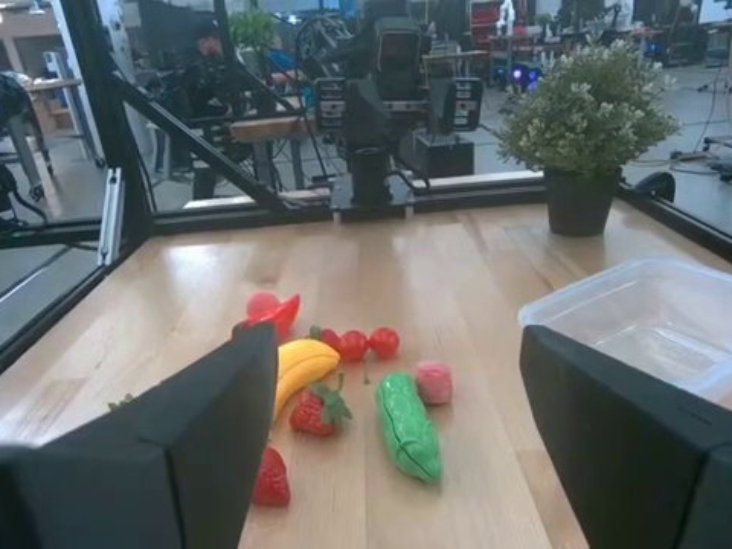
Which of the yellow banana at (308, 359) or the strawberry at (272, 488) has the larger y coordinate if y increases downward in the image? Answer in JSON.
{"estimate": "the strawberry"}
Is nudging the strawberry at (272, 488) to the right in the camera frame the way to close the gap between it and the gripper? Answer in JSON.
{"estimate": "yes"}
